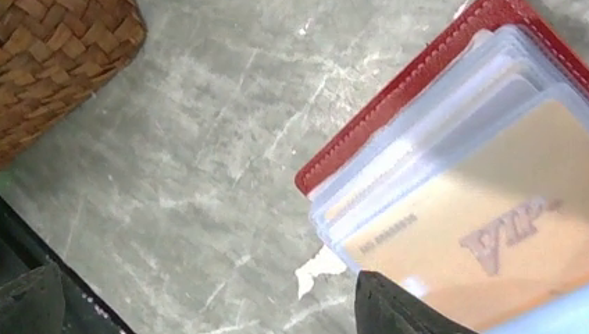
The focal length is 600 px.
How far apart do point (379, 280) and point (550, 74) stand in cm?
8.3

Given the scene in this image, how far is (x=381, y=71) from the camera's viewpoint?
0.224 meters

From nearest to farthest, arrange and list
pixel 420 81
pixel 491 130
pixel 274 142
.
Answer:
pixel 491 130
pixel 420 81
pixel 274 142

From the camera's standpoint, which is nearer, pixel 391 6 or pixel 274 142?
pixel 391 6

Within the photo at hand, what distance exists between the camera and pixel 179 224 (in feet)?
0.985

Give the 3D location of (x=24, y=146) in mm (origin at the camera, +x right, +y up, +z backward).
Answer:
(-160, 12, -343)

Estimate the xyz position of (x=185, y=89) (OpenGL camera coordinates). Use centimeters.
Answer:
(-5.1, 3.5, -27.7)

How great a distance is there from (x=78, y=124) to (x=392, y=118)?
18.9 cm

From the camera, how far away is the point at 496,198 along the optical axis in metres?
0.190

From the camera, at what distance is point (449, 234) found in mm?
201

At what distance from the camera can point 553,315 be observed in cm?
20.0

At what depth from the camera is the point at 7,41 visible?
0.222 metres

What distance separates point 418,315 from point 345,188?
110 mm

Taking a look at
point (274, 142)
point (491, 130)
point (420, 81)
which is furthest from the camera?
point (274, 142)

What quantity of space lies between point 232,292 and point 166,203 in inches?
2.23

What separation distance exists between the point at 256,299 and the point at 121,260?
9.5 cm

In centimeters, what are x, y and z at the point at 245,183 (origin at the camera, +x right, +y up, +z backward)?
(-2.3, -0.7, -27.1)

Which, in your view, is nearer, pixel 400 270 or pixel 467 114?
pixel 467 114

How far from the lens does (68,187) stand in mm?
345

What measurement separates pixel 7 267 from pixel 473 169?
327 millimetres

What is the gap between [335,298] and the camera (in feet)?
0.849

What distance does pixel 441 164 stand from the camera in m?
0.193

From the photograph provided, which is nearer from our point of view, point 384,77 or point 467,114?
point 467,114
